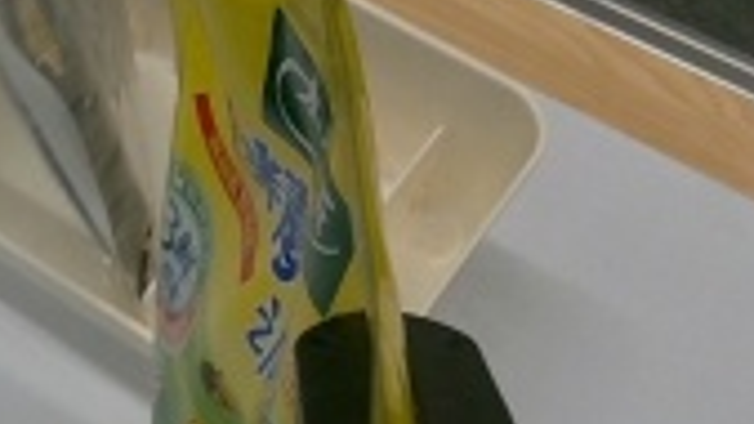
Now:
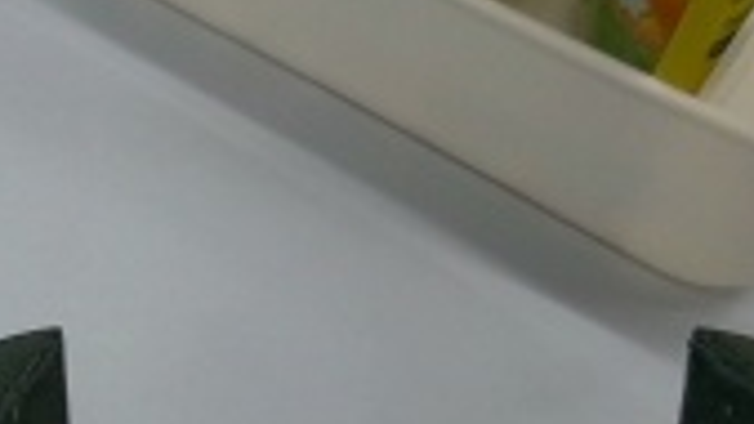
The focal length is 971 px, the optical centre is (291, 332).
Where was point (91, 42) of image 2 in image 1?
out of view
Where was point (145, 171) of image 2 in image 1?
[5, 386]
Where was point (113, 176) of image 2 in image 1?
out of view
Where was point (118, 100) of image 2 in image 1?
out of view
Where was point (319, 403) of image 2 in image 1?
out of view
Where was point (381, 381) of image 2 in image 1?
out of view
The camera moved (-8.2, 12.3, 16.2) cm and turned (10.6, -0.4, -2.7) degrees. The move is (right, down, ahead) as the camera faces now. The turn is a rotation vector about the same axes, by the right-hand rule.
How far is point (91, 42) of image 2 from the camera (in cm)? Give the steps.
In image 1: out of view, so can't triangulate
Estimated depth ~ 23.9 cm
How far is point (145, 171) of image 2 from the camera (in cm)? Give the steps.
In image 1: (5, 386)
Lens distortion: small
With the camera's turn undone = (5, 386) rotated by (-10.6, 0.4, 2.7) degrees = (-2, 556)
Disparity in y = 556 - 171 = 385 px
Pixels from centre = 556 - 332 = 224 px
Depth = (focal length * move down - pixels from centre * move ahead) / disparity = (971 * 12.3 - 224 * 16.2) / 385 = (11943.3 - 3628.8) / 385 = 8314.5 / 385 = 21.6 cm
